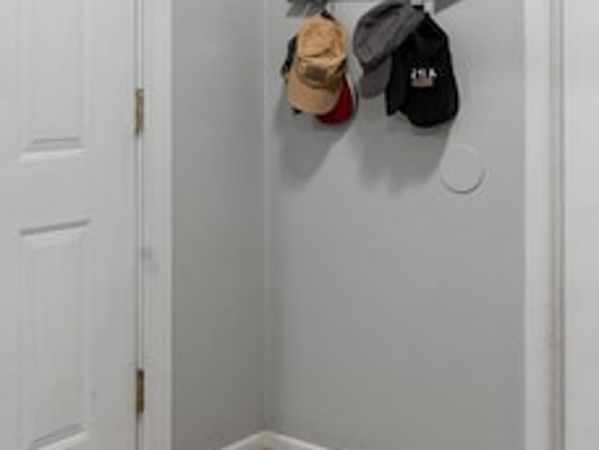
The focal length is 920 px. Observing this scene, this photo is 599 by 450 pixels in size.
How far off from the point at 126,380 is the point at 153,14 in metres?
0.94

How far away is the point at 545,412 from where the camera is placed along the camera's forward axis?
2374mm

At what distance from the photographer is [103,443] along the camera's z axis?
2.35 metres

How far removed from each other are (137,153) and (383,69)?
699mm

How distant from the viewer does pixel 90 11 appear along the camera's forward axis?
84.2 inches

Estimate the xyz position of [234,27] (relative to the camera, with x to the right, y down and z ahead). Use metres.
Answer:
(-0.19, -0.57, 2.59)

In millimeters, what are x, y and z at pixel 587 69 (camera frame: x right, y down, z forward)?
(677, -376, 2238)

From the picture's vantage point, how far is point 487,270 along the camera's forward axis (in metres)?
2.42

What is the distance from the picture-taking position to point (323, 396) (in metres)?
2.76

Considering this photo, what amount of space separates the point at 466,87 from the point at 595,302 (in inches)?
23.3

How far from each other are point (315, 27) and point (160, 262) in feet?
2.46

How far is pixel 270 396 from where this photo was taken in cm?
288

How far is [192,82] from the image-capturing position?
2.47 m

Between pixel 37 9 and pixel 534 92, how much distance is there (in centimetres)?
119

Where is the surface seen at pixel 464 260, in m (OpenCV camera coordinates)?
(0.41, 0.08, 2.45)

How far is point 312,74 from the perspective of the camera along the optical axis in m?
2.43

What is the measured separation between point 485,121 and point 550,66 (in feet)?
0.70

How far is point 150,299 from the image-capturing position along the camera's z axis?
2411mm
